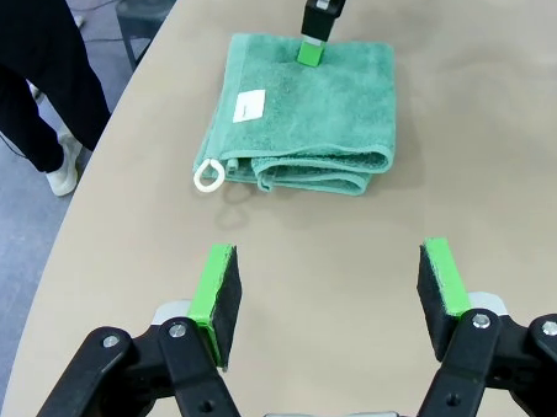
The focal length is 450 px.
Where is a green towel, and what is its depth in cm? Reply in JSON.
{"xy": [323, 134], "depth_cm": 39.2}
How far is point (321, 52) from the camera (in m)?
0.426
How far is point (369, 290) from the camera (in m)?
0.349
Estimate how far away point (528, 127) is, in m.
0.433
